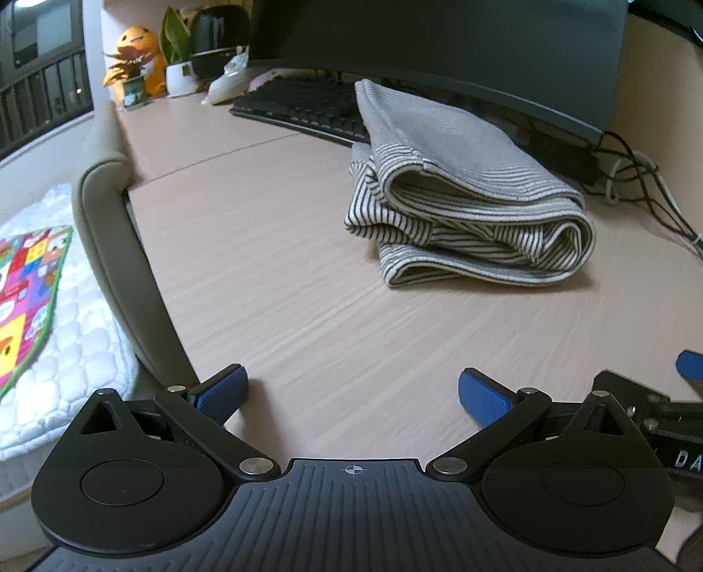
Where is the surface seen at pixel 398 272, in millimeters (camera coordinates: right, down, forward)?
(30, -9, 211)

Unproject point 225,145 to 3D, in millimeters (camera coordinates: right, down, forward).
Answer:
(-194, -214, 441)

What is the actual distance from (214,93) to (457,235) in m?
0.831

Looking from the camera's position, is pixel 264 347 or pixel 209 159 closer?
pixel 264 347

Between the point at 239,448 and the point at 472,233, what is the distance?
199 mm

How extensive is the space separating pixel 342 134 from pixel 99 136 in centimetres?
47.6

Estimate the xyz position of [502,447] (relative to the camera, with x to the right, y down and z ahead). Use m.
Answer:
(0.035, 0.038, 0.064)

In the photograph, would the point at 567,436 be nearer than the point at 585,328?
Yes

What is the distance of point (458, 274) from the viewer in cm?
23.3

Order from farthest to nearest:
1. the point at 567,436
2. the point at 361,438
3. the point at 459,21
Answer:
the point at 459,21 > the point at 361,438 > the point at 567,436

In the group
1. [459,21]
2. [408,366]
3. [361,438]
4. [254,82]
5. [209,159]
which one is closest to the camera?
[361,438]

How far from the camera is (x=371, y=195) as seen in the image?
21.8 centimetres

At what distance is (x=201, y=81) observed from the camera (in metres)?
1.044

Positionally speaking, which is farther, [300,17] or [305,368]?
[300,17]

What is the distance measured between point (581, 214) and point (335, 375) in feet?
0.651

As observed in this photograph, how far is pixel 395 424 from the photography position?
155mm

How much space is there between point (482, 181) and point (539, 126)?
1.124ft

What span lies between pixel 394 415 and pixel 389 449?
0.019m

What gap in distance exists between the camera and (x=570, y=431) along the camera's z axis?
62mm

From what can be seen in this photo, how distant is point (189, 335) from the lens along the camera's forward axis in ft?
0.624

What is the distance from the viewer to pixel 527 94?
0.251 metres

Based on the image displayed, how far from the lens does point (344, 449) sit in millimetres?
144

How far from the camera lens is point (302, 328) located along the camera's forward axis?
0.648 ft
